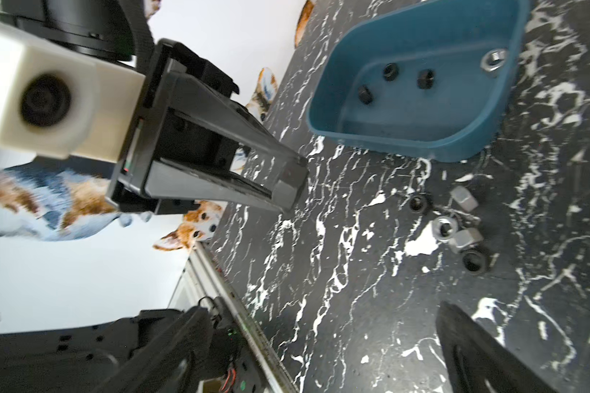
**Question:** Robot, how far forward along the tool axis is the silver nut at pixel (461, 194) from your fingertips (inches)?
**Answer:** 5.3 in

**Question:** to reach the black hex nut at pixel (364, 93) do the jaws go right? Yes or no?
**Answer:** Yes

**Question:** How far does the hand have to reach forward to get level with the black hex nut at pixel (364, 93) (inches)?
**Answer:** 12.4 in

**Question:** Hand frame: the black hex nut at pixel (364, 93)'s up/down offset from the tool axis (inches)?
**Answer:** 1.3 in up

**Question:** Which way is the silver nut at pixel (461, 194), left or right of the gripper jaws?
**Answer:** Right

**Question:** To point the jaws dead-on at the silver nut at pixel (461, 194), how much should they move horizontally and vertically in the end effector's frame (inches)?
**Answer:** 4.9 in right and 1.0 in down

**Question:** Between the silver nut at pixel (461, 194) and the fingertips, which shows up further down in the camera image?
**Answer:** The fingertips

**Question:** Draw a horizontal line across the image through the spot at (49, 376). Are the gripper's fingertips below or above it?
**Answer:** Above

